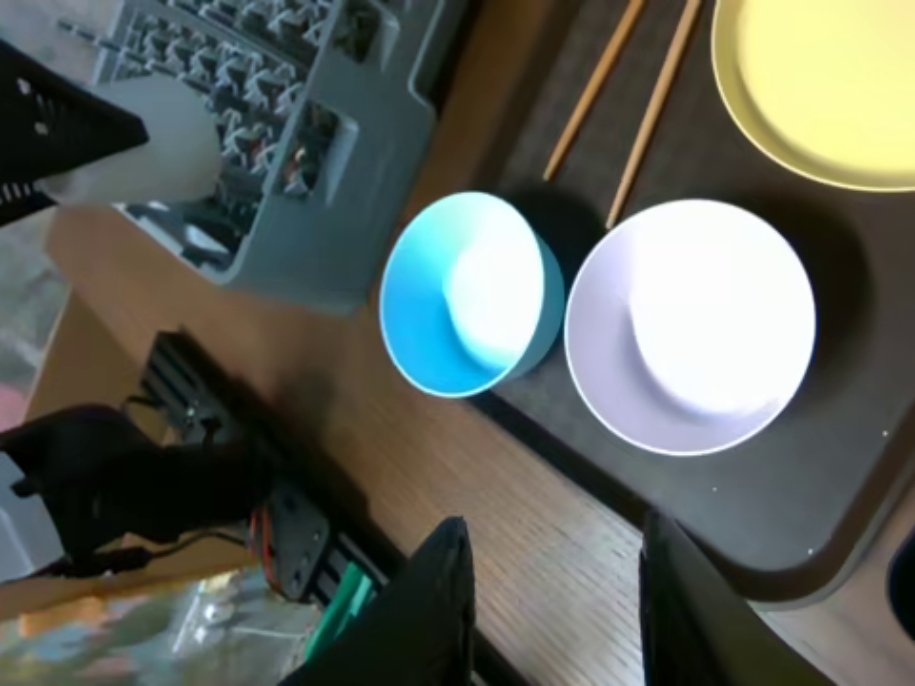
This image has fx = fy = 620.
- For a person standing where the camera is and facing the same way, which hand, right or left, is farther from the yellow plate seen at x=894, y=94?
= left
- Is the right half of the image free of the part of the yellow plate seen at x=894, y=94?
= no
